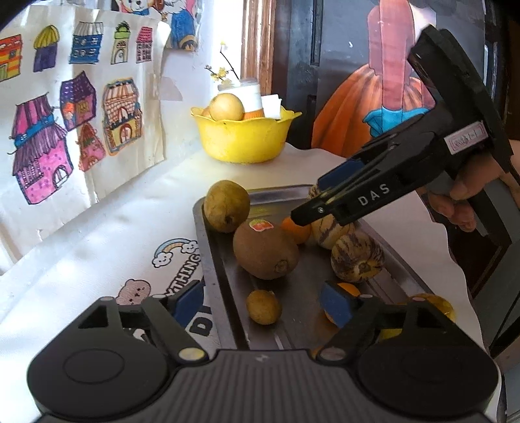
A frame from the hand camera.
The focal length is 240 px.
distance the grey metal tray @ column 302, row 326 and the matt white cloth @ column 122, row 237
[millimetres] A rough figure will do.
230

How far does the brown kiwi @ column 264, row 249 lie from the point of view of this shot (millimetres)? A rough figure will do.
199

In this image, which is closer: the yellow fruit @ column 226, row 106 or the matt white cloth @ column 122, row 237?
matt white cloth

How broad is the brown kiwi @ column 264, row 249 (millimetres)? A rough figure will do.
60

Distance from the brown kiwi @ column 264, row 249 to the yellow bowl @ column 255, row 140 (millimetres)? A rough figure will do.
260

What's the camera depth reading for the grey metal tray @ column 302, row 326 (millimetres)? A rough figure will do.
182

